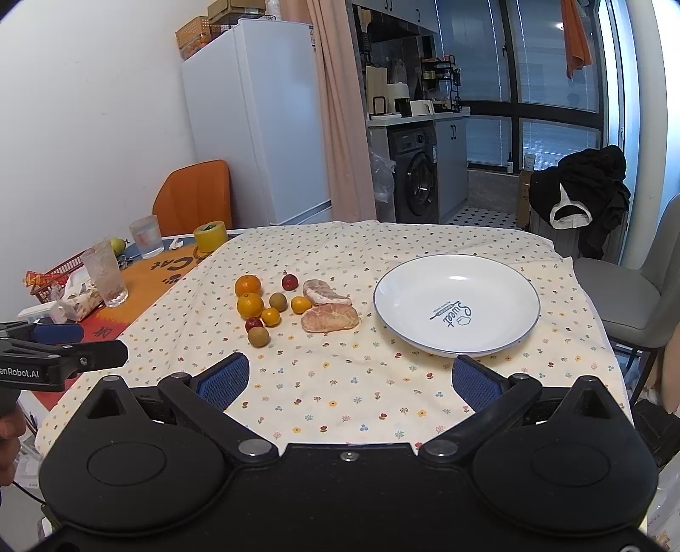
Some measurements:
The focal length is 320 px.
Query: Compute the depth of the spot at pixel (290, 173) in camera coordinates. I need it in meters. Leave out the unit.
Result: 1.21
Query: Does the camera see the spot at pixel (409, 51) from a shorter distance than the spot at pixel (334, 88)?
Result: no
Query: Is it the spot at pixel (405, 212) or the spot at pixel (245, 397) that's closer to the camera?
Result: spot at pixel (245, 397)
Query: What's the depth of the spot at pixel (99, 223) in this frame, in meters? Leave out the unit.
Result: 1.05
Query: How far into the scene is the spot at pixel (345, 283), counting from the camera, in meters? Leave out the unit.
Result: 0.50
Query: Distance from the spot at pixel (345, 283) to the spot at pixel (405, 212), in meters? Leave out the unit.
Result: 1.54
